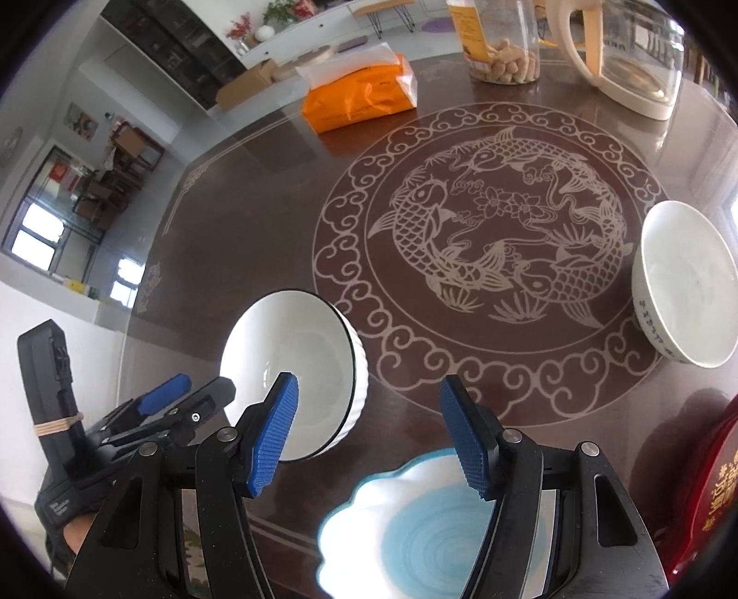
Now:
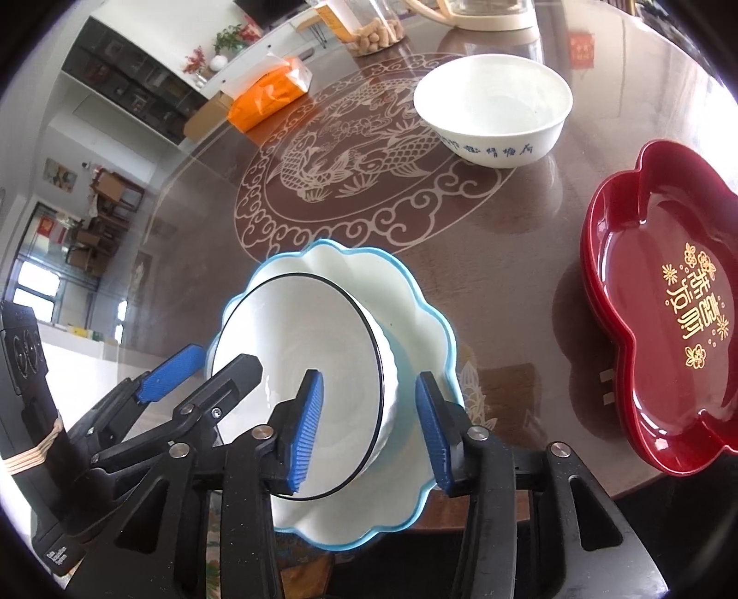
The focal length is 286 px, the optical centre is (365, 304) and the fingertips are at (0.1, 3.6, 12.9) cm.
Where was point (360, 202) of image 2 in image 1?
[522, 339]
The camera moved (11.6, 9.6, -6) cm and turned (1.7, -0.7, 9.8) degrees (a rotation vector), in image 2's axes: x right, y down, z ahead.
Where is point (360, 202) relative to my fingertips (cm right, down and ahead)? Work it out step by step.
Same point in image 1: (522, 339)
Lens distortion: too large to triangulate
Depth ≈ 22.8 cm
Right of the camera ≈ -0.4 cm
Down from the camera ≈ -8.5 cm
Offset = (right, down, depth) − fingertips = (-0.4, -8.5, 22.8) − (0.1, 3.6, 12.9) = (-0.5, -12.1, 9.9) cm
Would closing now pinch that exact spot? no
